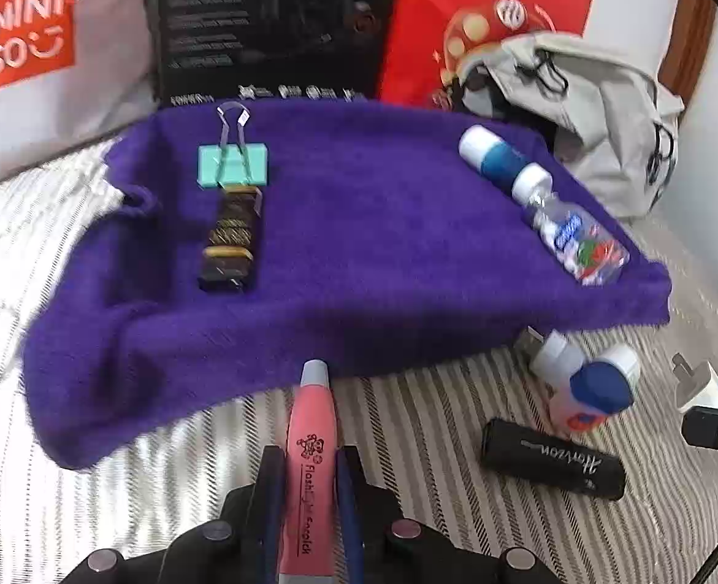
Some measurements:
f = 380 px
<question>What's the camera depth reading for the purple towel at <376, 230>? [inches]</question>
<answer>About 8.3 inches</answer>
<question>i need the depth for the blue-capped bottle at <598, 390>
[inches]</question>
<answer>About 5.1 inches</answer>
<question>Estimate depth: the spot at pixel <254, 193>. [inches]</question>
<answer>About 8.0 inches</answer>
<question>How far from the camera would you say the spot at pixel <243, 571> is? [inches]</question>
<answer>About 2.3 inches</answer>
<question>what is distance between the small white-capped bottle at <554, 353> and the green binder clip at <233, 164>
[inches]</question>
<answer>About 8.1 inches</answer>
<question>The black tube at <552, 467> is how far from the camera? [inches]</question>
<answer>About 5.0 inches</answer>
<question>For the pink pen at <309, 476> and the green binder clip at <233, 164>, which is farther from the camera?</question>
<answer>The green binder clip</answer>
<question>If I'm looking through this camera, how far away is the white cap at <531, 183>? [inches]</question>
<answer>About 9.9 inches</answer>
